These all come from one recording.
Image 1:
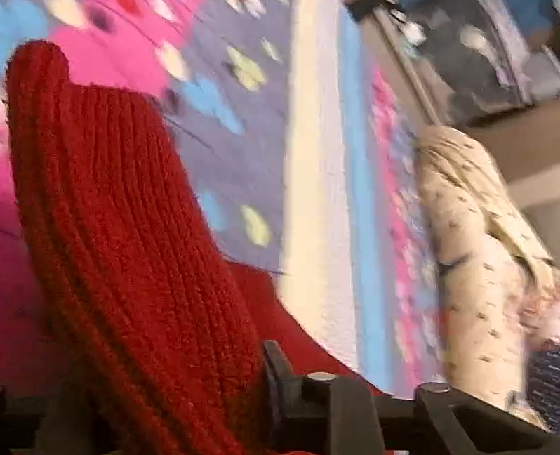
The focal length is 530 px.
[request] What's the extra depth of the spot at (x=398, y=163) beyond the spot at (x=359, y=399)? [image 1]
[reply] 1.32 meters
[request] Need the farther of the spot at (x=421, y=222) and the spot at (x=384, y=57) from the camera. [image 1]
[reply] the spot at (x=384, y=57)
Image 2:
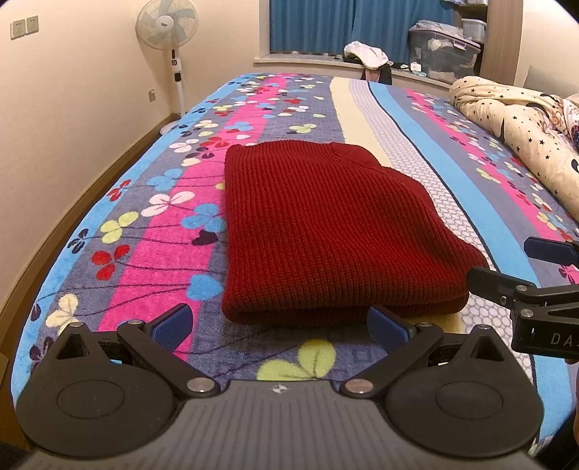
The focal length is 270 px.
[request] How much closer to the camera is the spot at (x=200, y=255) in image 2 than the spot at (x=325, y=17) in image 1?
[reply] 0.91 meters
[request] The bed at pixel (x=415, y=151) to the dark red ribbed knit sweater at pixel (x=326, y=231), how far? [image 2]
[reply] 0.50 meters
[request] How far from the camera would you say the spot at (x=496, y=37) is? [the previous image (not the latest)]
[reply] 2.16 meters
